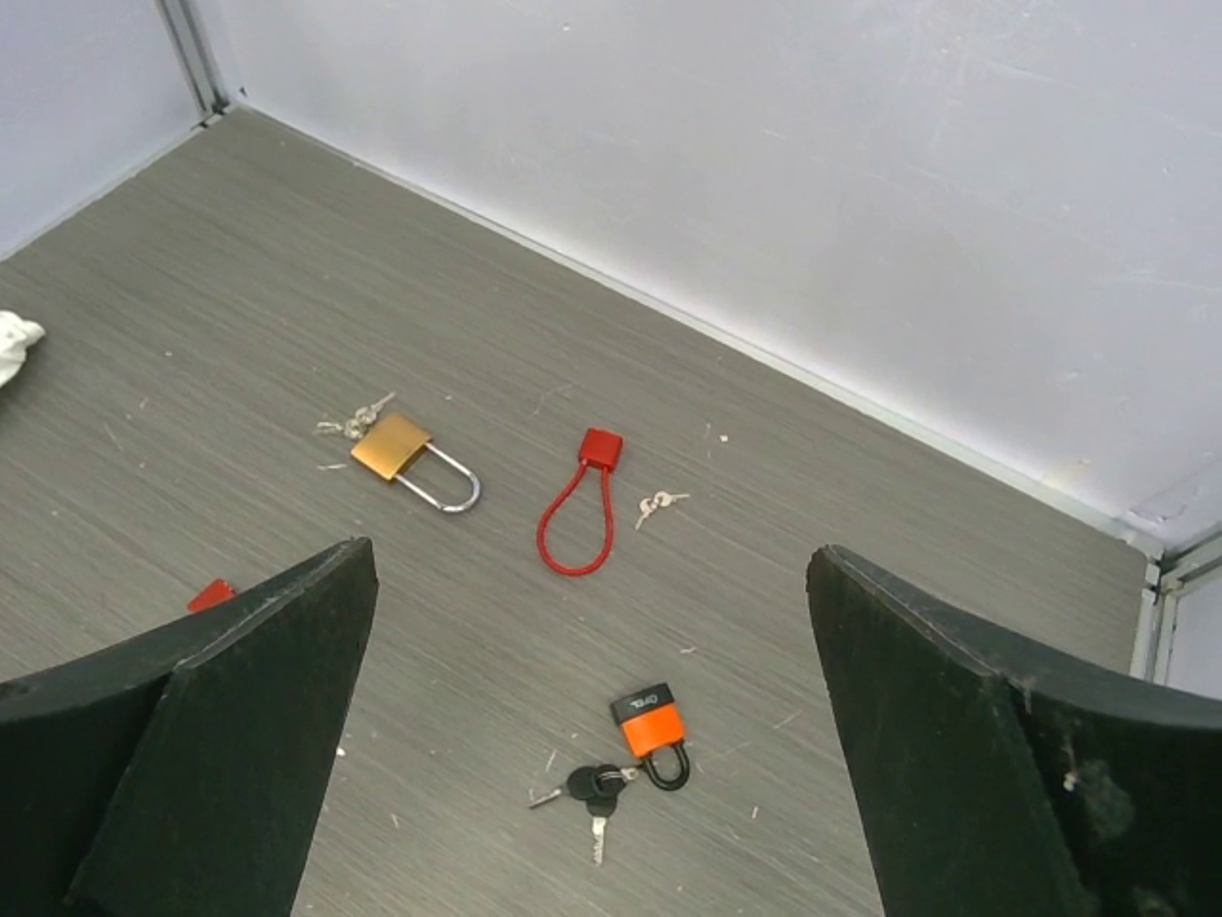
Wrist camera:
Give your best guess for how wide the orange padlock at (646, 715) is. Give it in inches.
1.6 inches
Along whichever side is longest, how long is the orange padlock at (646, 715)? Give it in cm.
7.4 centimetres
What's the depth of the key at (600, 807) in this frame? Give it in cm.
52.8 centimetres
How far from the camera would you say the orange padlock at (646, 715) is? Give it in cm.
54.8 centimetres
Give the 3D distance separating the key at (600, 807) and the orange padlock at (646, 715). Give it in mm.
70 millimetres
